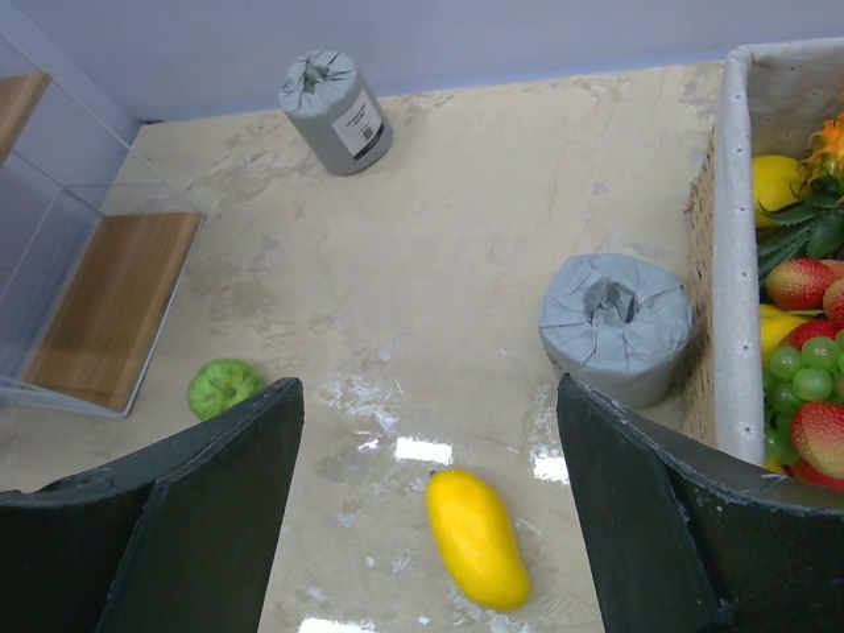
Splitting the picture with one vertical line so the yellow mango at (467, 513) and the green fruit at (224, 383) land on different sides, which side gets the yellow mango: right or left?
right
In the unaltered camera image, is the green fruit at (224, 383) to the left or right of the gripper?
left
In normalised coordinates running from -1 at the right edge to +1 at the left edge, is the basket at (781, 89)'s horizontal coordinate positive or negative?
negative
